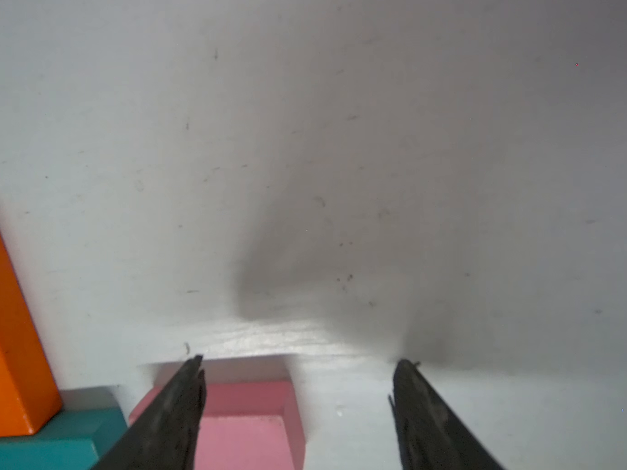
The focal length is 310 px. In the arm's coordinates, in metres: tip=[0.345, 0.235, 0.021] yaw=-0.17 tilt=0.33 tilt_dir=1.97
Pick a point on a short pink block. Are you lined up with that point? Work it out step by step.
Short pink block: pixel (251, 436)
Spot straight below the gripper: (295, 350)
Error right in the image ≈ -0.013 m
Error up in the image ≈ -0.024 m
Image right, in the arm's axes = (cos(yaw), sin(yaw)) = (cos(-0.17), sin(-0.17)) = (0.986, -0.169)
Image up, in the arm's axes = (-sin(yaw), cos(yaw)) = (0.169, 0.986)
Move = error right × image right + error up × image up = -0.013 × (0.986, -0.169) + (-0.024) × (0.169, 0.986) = (-0.017, -0.021) m
Goal = tip + move = (0.345, 0.235) + (-0.017, -0.021) = (0.328, 0.214) m
Distance to move = √((-0.017)² + (-0.021)²) = 0.027 m
Lined up (within 0.02 m)? 0.027 ≥ 0.02, so no
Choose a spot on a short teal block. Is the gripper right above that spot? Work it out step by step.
Short teal block: pixel (53, 453)
Spot straight below the gripper: (295, 350)
Error right in the image ≈ -0.092 m
Error up in the image ≈ -0.045 m
Image right, in the arm's axes = (cos(yaw), sin(yaw)) = (cos(-0.17), sin(-0.17)) = (0.986, -0.169)
Image up, in the arm's axes = (-sin(yaw), cos(yaw)) = (0.169, 0.986)
Move = error right × image right + error up × image up = -0.092 × (0.986, -0.169) + (-0.045) × (0.169, 0.986) = (-0.098, -0.029) m
Goal = tip + move = (0.345, 0.235) + (-0.098, -0.029) = (0.247, 0.206) m
Distance to move = √((-0.098)² + (-0.029)²) = 0.102 m
Lined up (within 0.02 m)? 0.102 ≥ 0.02, so no
